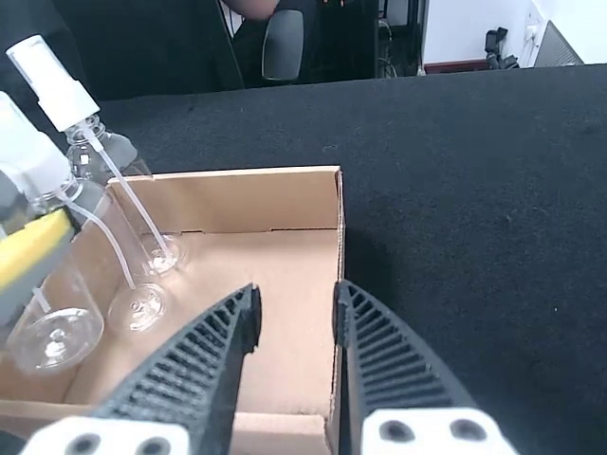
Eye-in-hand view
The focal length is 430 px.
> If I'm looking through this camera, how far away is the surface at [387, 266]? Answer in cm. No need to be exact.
31 cm
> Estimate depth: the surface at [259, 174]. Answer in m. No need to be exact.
0.30 m
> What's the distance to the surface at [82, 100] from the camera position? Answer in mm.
229 mm
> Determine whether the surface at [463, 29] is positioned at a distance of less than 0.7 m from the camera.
No
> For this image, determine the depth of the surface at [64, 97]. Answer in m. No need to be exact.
0.22 m
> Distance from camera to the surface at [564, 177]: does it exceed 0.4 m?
No
